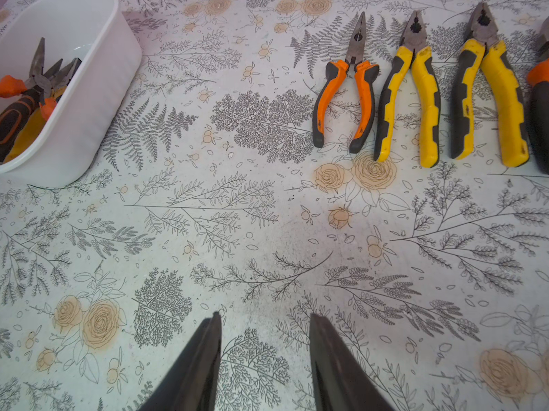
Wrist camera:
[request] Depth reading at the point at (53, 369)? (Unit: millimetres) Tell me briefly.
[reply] The depth of the point at (53, 369) is 200 millimeters.
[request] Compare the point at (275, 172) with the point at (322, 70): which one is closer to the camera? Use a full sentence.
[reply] For the point at (275, 172) versus the point at (322, 70), closer to the camera is the point at (275, 172).
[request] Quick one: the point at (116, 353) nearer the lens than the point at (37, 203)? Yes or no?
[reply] yes
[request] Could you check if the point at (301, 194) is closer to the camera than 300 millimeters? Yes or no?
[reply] yes
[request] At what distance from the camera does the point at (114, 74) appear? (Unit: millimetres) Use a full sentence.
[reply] In this image, the depth of the point at (114, 74) is roughly 260 millimeters.
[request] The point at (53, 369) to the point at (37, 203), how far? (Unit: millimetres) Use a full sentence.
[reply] The straight-line distance between the point at (53, 369) and the point at (37, 203) is 176 millimeters.
